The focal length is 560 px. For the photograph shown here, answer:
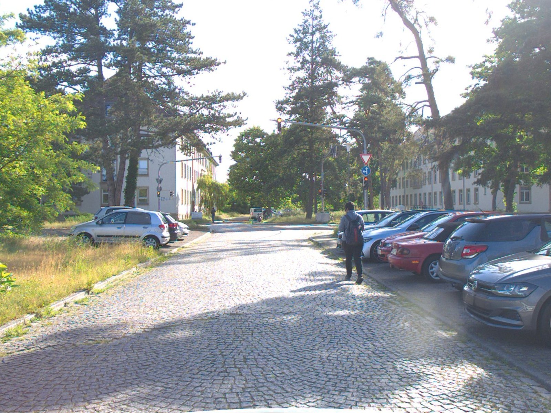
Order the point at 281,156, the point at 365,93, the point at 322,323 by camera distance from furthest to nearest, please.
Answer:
the point at 281,156
the point at 365,93
the point at 322,323

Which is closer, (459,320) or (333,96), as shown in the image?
(459,320)

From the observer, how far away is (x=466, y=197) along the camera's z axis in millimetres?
79935

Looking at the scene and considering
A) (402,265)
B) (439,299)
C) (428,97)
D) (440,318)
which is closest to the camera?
(440,318)

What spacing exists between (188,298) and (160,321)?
76.4 inches

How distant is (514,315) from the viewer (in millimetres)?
6623

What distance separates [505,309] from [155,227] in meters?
16.0

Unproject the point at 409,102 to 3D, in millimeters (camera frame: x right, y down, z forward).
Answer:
(9826, -7309, 40796)

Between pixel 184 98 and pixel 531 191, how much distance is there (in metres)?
48.2

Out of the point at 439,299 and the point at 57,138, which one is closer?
the point at 439,299

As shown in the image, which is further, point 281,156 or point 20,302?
point 281,156

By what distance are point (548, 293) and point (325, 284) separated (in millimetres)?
5630

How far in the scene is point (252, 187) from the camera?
77713mm

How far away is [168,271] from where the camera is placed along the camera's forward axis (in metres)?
14.1

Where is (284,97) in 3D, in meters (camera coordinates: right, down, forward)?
(1.06, -12.73, 67.91)

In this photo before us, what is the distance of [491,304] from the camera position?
6773 mm

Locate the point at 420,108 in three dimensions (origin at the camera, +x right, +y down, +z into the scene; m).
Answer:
(10.79, -6.95, 41.54)

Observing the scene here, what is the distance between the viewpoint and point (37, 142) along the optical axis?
19135 millimetres

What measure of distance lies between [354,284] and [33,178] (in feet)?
45.8

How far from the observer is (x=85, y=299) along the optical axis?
32.8 feet

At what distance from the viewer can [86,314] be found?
27.9 ft

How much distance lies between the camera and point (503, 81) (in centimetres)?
2365

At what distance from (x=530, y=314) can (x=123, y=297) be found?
6.78m
